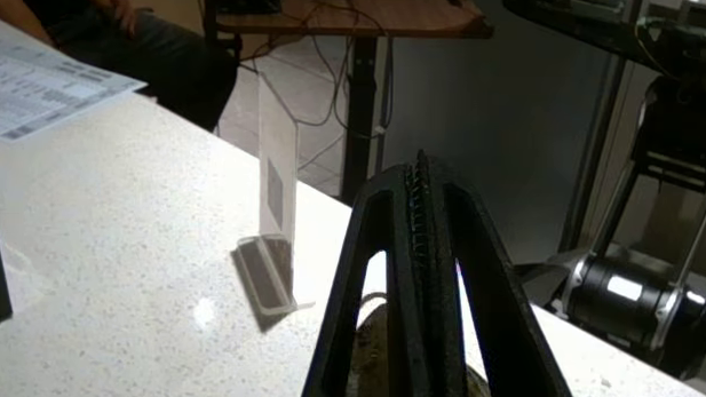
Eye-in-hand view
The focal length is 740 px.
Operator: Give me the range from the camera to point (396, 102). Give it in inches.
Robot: 75.1 in
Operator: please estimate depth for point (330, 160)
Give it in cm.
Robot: 237.8 cm
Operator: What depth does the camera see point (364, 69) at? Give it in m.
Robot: 1.582 m
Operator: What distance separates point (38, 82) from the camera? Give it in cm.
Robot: 93.3 cm
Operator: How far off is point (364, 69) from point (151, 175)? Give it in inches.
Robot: 35.6 in
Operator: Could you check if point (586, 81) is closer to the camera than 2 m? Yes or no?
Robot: Yes
